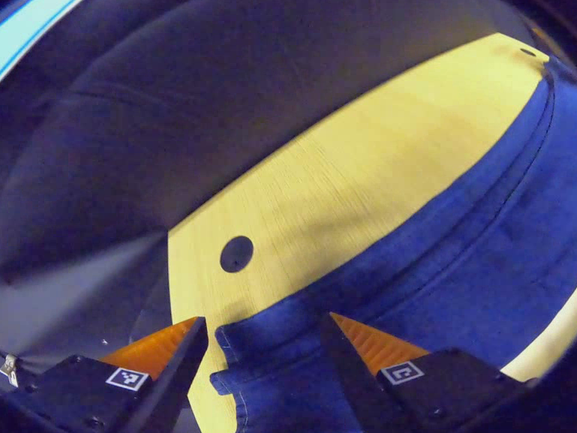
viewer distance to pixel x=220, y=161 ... 32cm
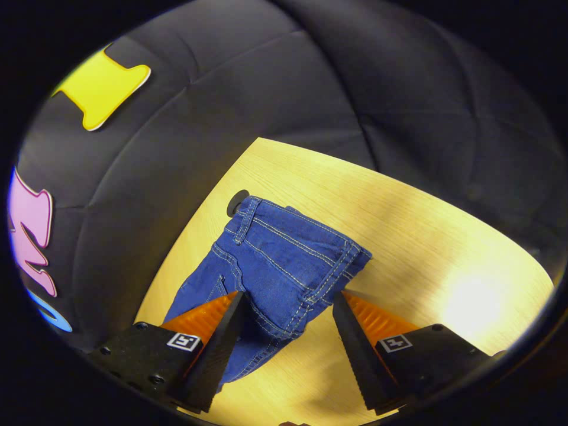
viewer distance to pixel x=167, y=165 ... 36cm
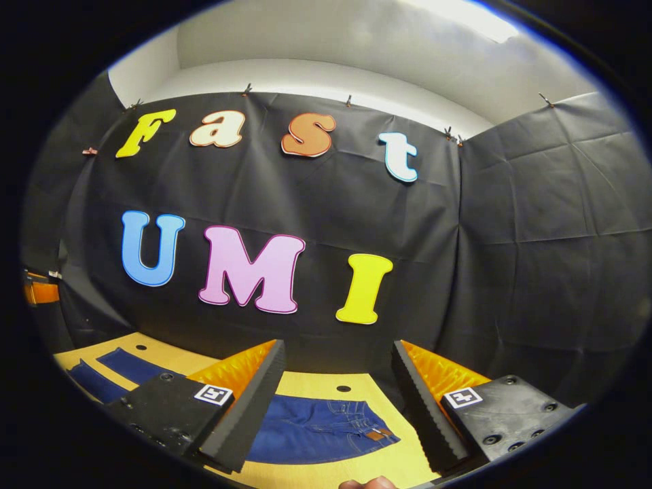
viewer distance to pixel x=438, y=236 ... 82cm
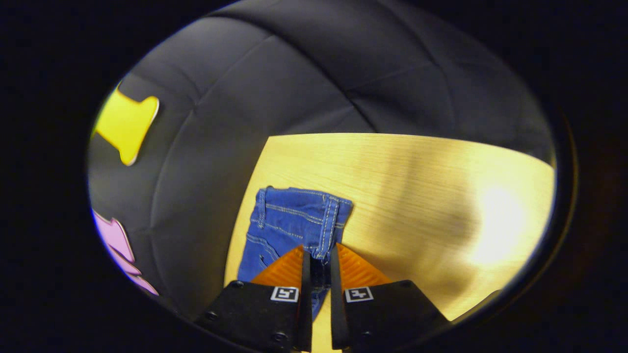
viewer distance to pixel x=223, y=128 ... 29cm
